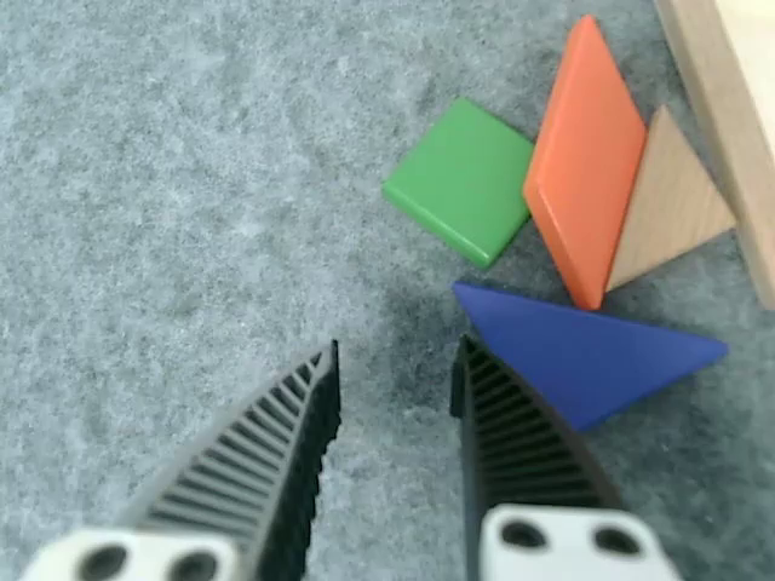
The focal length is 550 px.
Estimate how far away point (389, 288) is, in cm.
14.5
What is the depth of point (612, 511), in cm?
8.2
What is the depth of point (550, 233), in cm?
12.2
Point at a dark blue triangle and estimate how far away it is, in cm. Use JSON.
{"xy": [593, 357], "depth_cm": 12.1}
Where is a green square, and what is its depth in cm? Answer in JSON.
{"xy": [459, 180], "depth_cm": 13.3}
